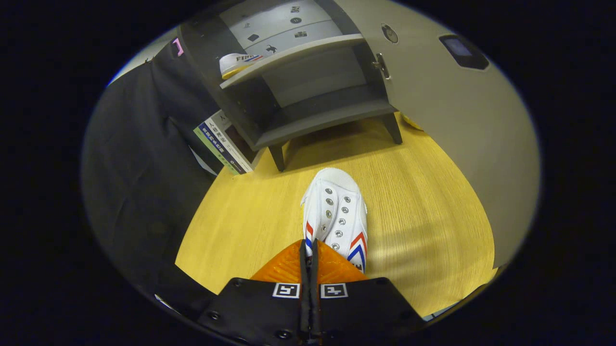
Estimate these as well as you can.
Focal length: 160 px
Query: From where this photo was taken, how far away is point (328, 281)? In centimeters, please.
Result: 7.7 centimeters
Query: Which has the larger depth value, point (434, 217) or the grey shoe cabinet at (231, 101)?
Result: The grey shoe cabinet at (231, 101)
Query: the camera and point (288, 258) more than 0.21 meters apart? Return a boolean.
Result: False
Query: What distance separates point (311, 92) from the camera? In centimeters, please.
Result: 46.0 centimeters
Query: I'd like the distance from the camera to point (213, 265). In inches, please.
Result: 10.5 inches
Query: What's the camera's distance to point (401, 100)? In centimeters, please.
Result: 19.5 centimeters
